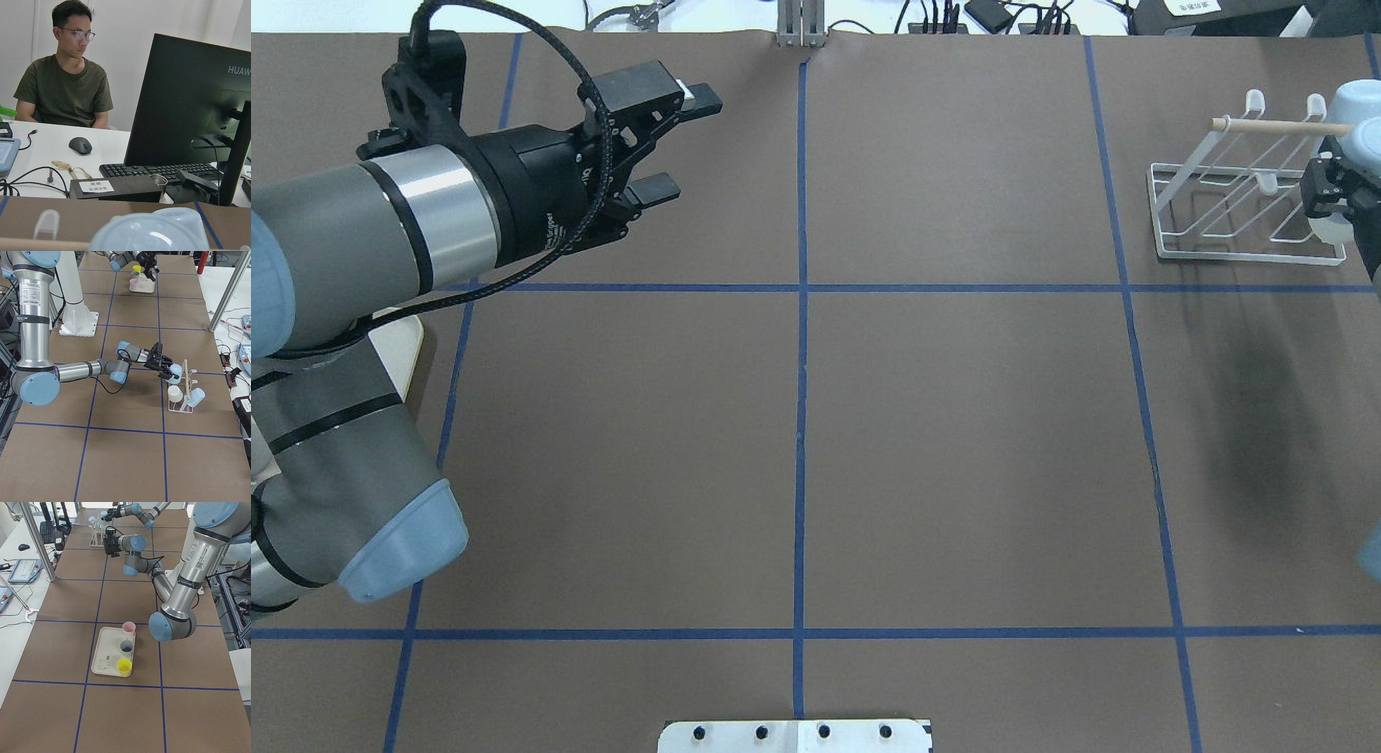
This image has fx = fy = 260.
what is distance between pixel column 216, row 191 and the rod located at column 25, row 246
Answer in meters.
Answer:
About 0.70 m.
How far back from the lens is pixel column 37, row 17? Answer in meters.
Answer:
About 2.11 m.
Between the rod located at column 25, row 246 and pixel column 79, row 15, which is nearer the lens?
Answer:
The rod located at column 25, row 246.
